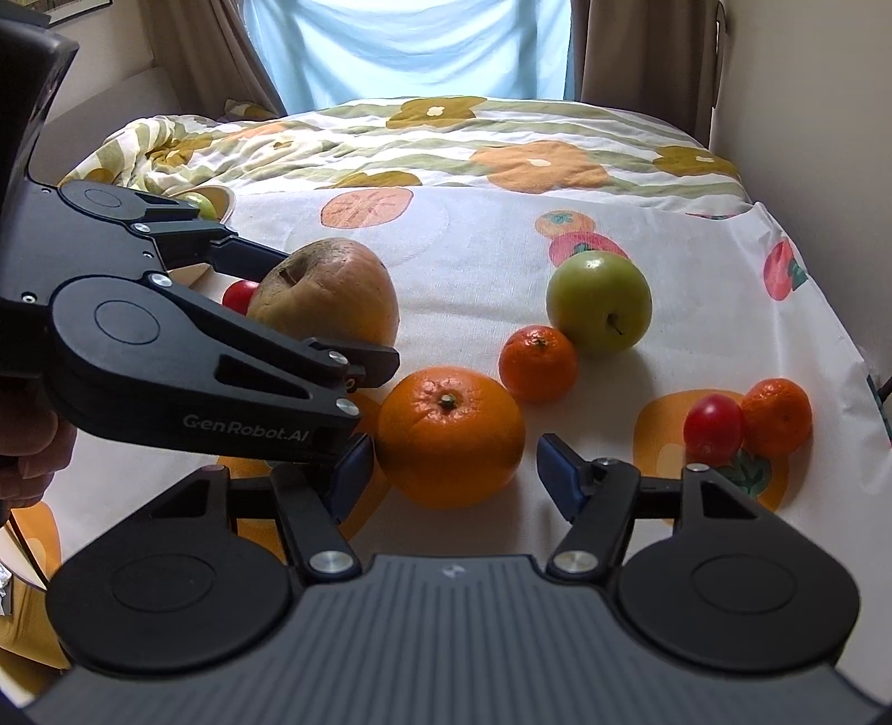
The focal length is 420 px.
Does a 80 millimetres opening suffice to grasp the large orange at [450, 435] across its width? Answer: Yep
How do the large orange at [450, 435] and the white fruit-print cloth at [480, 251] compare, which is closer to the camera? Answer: The large orange
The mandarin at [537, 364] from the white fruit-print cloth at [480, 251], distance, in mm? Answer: 128 millimetres
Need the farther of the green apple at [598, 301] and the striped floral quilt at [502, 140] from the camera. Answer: The striped floral quilt
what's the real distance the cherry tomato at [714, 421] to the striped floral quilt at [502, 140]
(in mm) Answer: 899 millimetres
